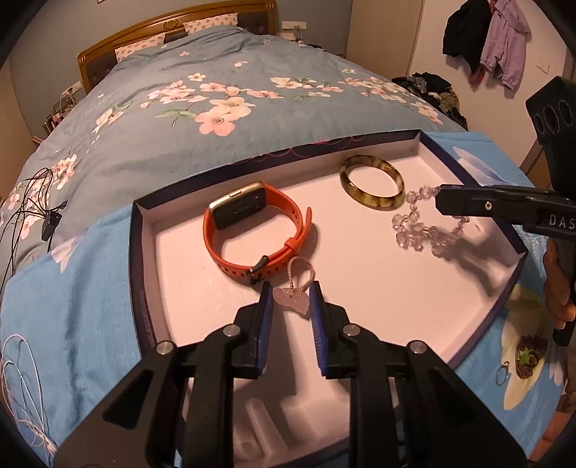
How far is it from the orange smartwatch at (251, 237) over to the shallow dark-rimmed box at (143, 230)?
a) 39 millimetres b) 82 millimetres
b) 82 millimetres
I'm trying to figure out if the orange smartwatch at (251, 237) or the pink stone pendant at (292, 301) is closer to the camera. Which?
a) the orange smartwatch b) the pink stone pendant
b) the pink stone pendant
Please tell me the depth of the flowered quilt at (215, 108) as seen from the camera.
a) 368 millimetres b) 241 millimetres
a) 368 millimetres
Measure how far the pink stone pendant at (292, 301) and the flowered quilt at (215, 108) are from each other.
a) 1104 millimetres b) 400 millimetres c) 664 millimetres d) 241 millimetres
b) 400 millimetres
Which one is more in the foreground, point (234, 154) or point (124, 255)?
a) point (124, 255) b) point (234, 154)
a) point (124, 255)
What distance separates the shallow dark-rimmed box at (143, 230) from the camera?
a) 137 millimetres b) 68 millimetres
a) 137 millimetres
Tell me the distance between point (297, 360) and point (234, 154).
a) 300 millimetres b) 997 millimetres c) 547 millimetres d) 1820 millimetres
a) 300 millimetres
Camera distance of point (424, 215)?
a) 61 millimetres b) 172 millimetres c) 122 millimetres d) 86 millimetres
b) 172 millimetres
